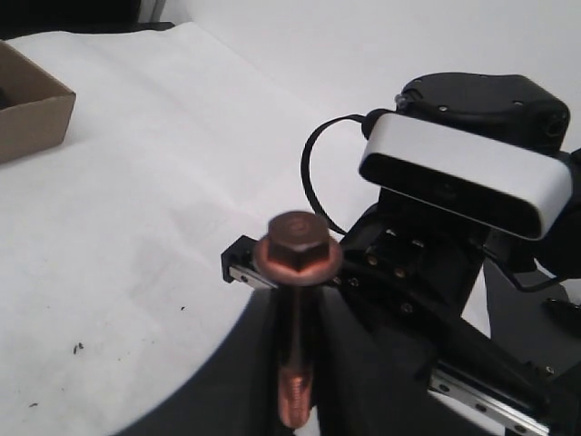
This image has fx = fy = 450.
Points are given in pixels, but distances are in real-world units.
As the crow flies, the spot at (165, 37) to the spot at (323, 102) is 265 millimeters.
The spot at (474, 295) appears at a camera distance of 540 millimeters.
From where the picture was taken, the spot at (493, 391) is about 176 millimeters away.
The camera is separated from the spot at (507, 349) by 483 millimeters.
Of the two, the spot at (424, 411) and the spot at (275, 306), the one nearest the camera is the spot at (424, 411).
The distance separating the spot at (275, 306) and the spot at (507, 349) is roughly 468 millimeters.
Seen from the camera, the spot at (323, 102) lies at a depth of 742 millimeters.
